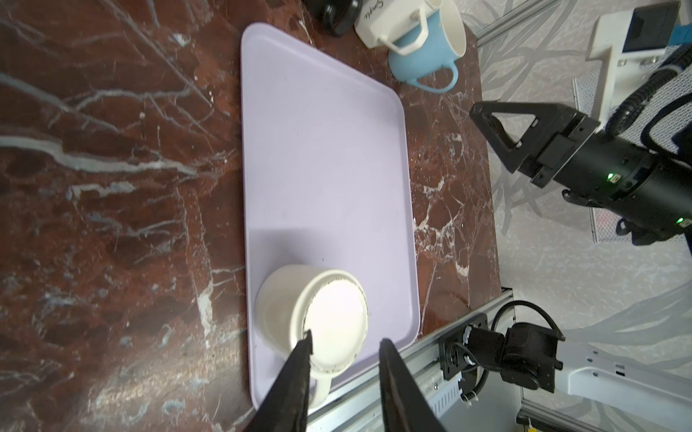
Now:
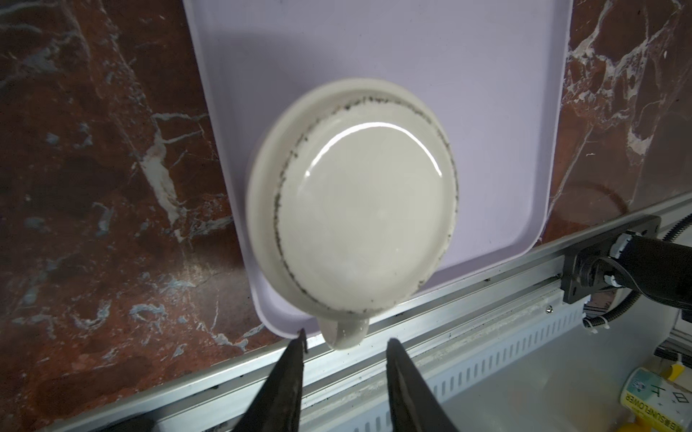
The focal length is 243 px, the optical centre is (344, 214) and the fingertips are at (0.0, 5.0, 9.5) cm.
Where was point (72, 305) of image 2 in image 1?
[124, 404]
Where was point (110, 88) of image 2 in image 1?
[193, 258]
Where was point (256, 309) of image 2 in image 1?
[251, 395]
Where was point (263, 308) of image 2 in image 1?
[254, 393]
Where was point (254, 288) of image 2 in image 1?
[252, 379]
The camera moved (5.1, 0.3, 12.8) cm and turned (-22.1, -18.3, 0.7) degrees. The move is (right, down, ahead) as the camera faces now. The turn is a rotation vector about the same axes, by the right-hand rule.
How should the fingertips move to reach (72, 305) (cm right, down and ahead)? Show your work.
Same point in image 1: (124, 404)
Lens distortion: small
With the camera's turn undone = (124, 404) rotated by (22.1, 18.3, -0.7) degrees = (260, 266)
Disparity in x = 260 - 72 = 188 px
Pixels from centre = 260 - 344 = -84 px
Depth = (focal length * move right - pixels from centre * move ahead) / disparity = (243 * 5.1 - (-84) * 12.8) / 188 = (1239.3 - (-1075.2)) / 188 = 2314.5 / 188 = 12.3 cm
Right of the camera: about -13.8 cm
Down from the camera: about 4.3 cm
From the fingertips = (right, down, depth) - fingertips = (-13.8, 4.3, 12.3) - (0.0, 5.0, 9.5) = (-13.8, -0.7, 2.8) cm
Between the fingers? no
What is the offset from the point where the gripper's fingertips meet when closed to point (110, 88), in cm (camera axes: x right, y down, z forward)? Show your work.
Same point in image 1: (193, 258)
Lens distortion: small
With the camera's turn undone = (193, 258) rotated by (22.1, 18.3, -0.7) degrees = (285, 164)
Disparity in x = 285 - 110 = 175 px
Pixels from centre = 285 - 344 = -59 px
Depth = (focal length * move right - pixels from centre * move ahead) / disparity = (243 * 5.1 - (-59) * 12.8) / 175 = (1239.3 - (-755.2)) / 175 = 1994.5 / 175 = 11.4 cm
Right of the camera: about -11.0 cm
Down from the camera: about -5.6 cm
From the fingertips = (right, down, depth) - fingertips = (-11.0, -5.6, 11.4) - (0.0, 5.0, 9.5) = (-11.0, -10.6, 1.9) cm
Between the fingers? no
